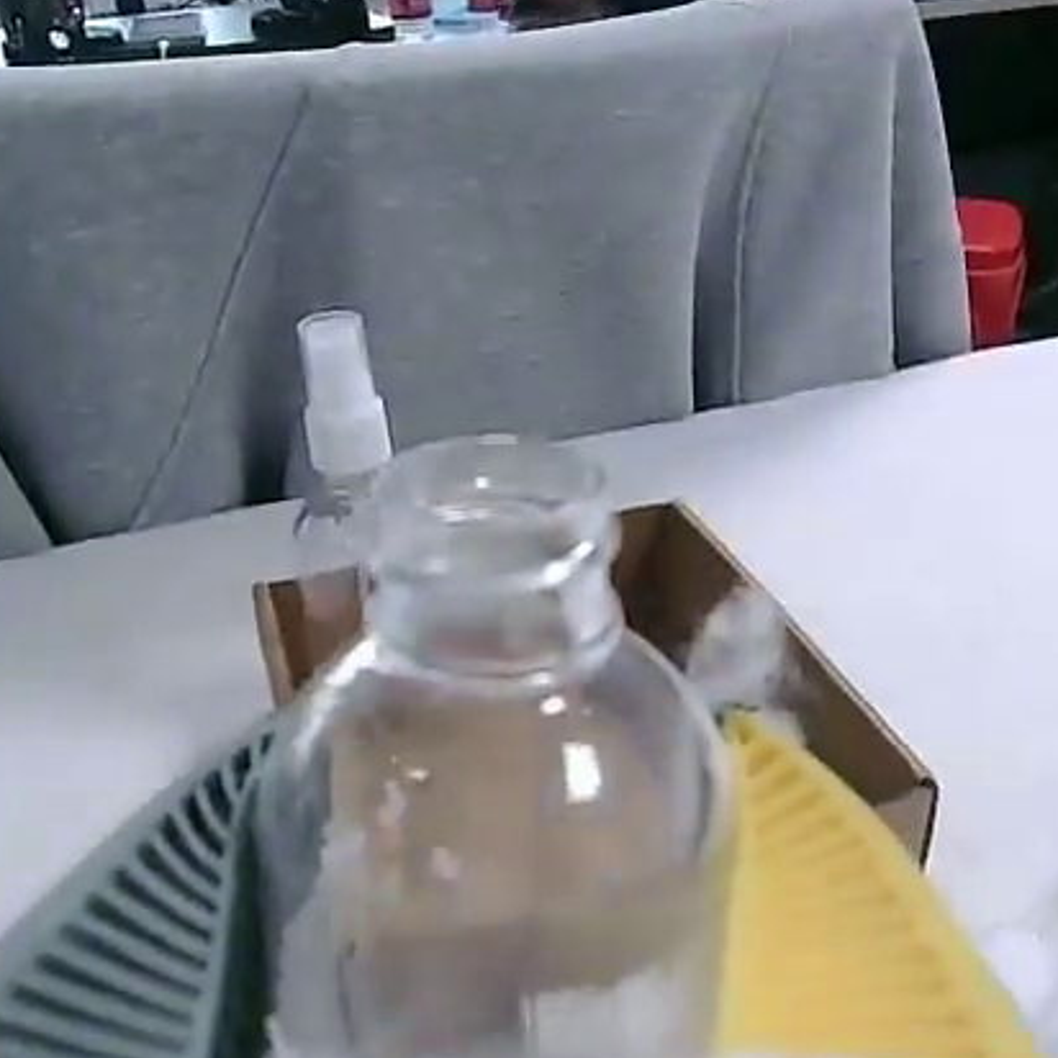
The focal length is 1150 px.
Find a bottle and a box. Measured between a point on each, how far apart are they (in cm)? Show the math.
Bottle: pixel (494, 805), depth ≈ 9.4 cm
Box: pixel (676, 568), depth ≈ 40.1 cm
Offset in the image plane ≈ 7.3 cm
Depth offset = 40.1 − 9.4 = 30.7 cm
Distance = √(offset in the image plane² + depth offset²) = √(7.3² + 30.7²) = 31.6 cm
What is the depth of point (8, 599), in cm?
49.1
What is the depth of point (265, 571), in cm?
48.8
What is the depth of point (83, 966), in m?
0.083
